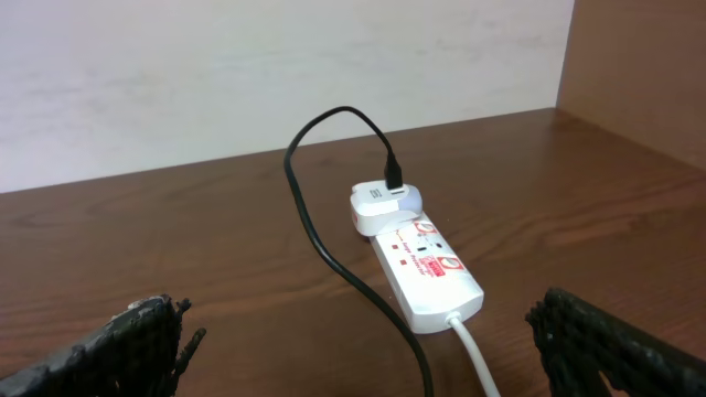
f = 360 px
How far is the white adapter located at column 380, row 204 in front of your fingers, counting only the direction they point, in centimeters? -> 23.5 cm
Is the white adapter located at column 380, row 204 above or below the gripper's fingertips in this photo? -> above
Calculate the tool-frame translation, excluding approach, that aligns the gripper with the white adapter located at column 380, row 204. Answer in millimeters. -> right by 27 mm and down by 77 mm
